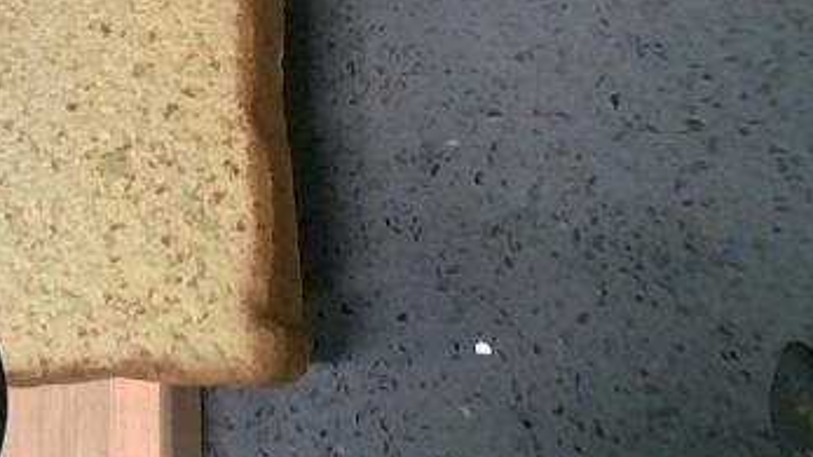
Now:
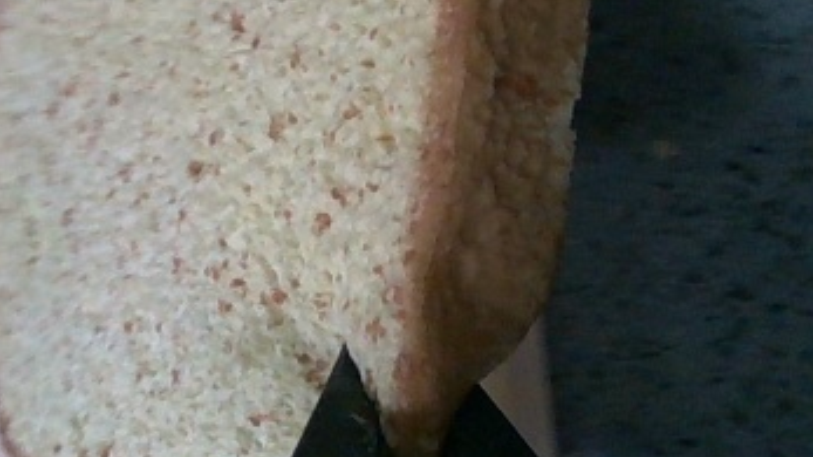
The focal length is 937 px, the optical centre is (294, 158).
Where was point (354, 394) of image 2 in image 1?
on the gripper
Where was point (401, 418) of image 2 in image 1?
on the gripper
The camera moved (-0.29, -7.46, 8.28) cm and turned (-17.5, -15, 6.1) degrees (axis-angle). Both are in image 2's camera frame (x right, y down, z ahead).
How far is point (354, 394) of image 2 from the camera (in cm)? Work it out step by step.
Same point in image 1: it moves with the camera, so can't triangulate
Depth by eye ≈ 8.7 cm
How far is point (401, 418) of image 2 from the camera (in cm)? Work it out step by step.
Same point in image 1: it moves with the camera, so can't triangulate
Depth by eye ≈ 8.2 cm
